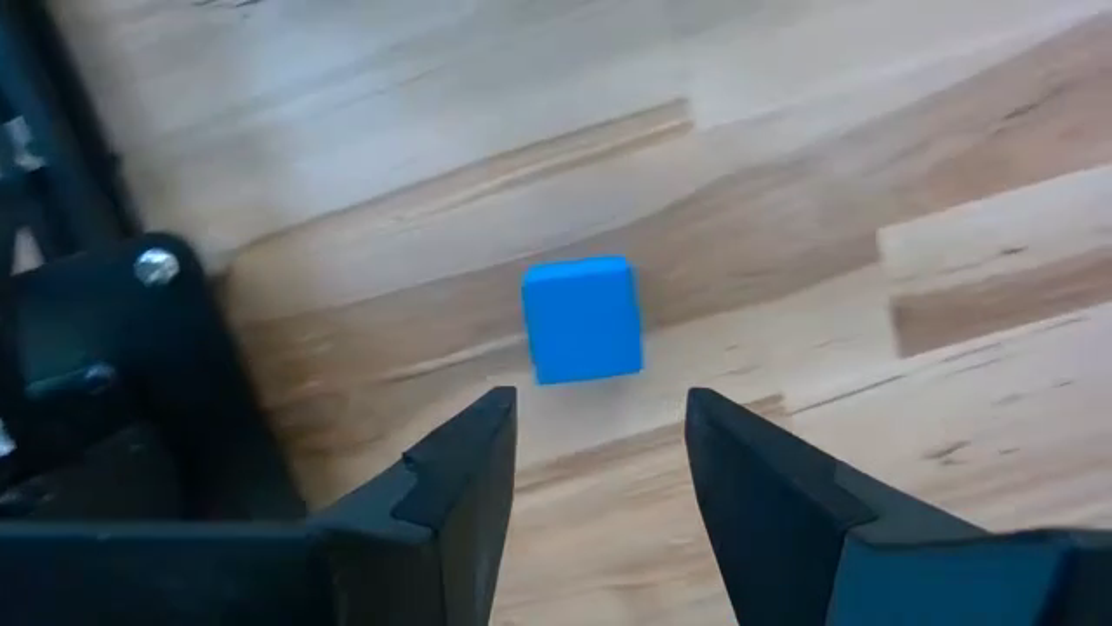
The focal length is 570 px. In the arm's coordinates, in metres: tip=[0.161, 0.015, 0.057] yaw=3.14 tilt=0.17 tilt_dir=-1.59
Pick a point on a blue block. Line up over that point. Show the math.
Blue block: pixel (577, 293)
Going straight down, the gripper lands at: (596, 358)
Gap right in the picture ~ -0.005 m
Gap up in the picture ~ 0.018 m
Picture right, in the arm's axes = (cos(yaw), sin(yaw)) = (cos(3.14), sin(3.14)) = (-1.000, 0.002)
Picture up, in the arm's axes = (-sin(yaw), cos(yaw)) = (-0.002, -1.000)
Move = gap right * picture right + gap up * picture up = -0.005 * (-1.000, 0.002) + 0.018 * (-0.002, -1.000) = (0.005, -0.018) m
Goal = tip + move = (0.161, 0.015) + (0.005, -0.018) = (0.166, -0.003) m
Distance to move = sqrt(0.005**2 + (-0.018)**2) = 0.019 m
Lined up already (within 0.02 m)? 0.019 < 0.02, so yes
